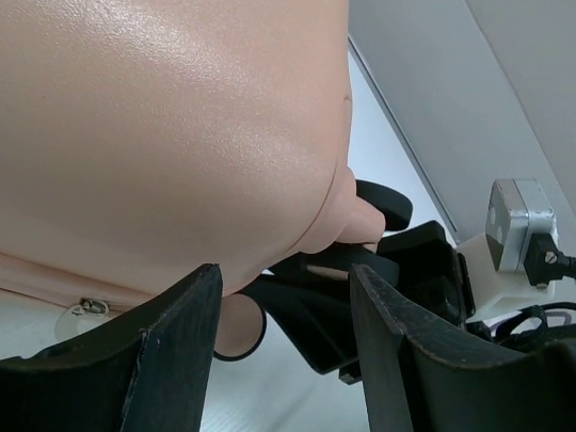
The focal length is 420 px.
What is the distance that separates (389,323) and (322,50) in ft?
0.435

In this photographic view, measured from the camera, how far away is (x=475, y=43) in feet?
2.042

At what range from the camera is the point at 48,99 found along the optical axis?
0.387 feet

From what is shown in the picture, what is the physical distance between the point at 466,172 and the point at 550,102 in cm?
15.7

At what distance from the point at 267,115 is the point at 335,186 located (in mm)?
43

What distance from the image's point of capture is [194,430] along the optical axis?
4.43 inches

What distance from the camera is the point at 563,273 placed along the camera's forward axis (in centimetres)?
21.4

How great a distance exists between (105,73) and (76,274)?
9.7 cm

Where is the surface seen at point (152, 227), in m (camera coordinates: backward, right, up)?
(-0.154, -0.050, -0.004)

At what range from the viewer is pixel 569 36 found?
554mm

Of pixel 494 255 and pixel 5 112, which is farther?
pixel 494 255

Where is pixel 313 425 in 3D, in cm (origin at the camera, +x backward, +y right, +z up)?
(-38.3, 2.3, -19.5)

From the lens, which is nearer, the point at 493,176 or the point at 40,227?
the point at 40,227

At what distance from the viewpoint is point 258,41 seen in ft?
0.509

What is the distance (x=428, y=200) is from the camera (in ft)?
2.132

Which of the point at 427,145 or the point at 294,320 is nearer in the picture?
the point at 294,320

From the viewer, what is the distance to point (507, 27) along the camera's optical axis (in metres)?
0.593
